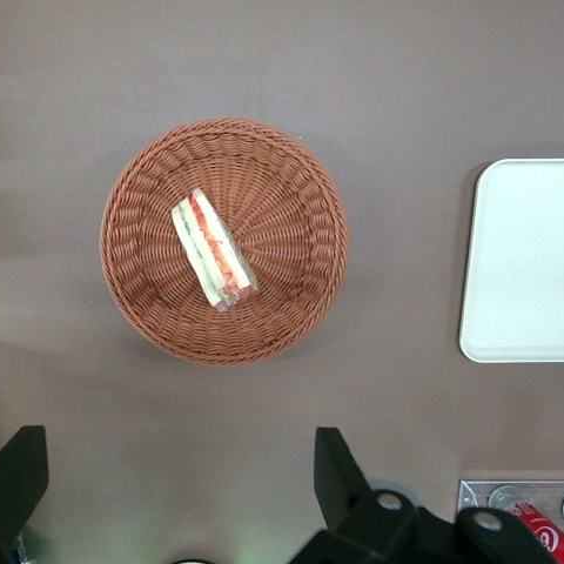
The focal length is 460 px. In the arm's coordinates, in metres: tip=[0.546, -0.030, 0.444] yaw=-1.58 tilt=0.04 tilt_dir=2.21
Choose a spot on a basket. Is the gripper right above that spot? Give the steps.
Basket: at (274, 194)
Spot straight below the gripper: (214, 280)
Offset right in the picture: about 0.071 m
Offset up in the picture: about 0.089 m
Picture right, in the arm's axes = (cos(yaw), sin(yaw)) = (cos(-1.58), sin(-1.58)) = (-0.009, -1.000)
Picture up, in the arm's axes = (-sin(yaw), cos(yaw)) = (1.000, -0.009)
Move = offset right * picture right + offset up * picture up = 0.071 * (-0.009, -1.000) + 0.089 * (1.000, -0.009) = (0.088, -0.072) m
Goal = tip + move = (0.546, -0.030) + (0.088, -0.072) = (0.634, -0.102) m
Length of the move = sqrt(0.088^2 + (-0.072)^2) = 0.114 m
Lined up (within 0.02 m)? 0.114 >= 0.02, so no
